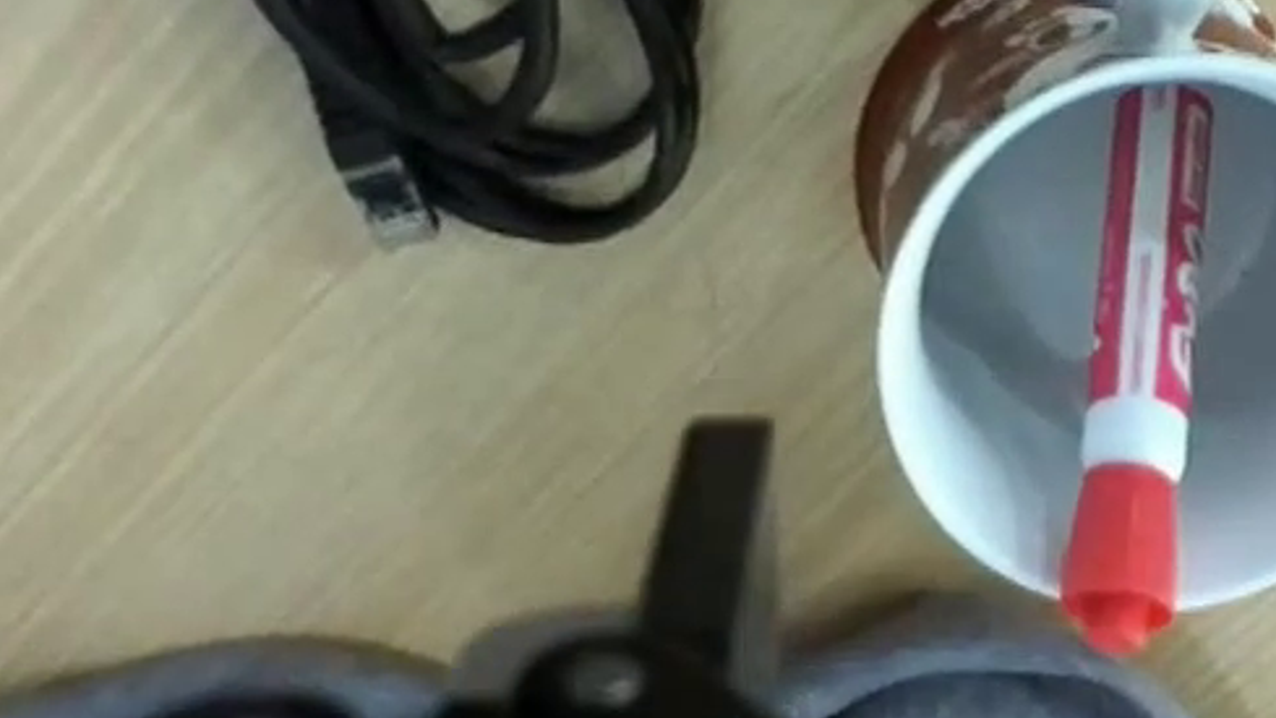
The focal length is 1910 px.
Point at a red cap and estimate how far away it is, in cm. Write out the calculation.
Pixel: (1125, 510)
Opposite edges: (1110, 654), (1133, 465)
Size in the image = √((1133 - 1110)² + (654 - 465)²) = 190 px
Actual size ≈ 3.0 cm
Depth = focal length × actual size / size in the image = 1910 × 3.0 / 190 = 30.2 cm
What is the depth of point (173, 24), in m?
0.357
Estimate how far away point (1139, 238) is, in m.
0.316
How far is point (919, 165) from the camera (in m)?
0.309
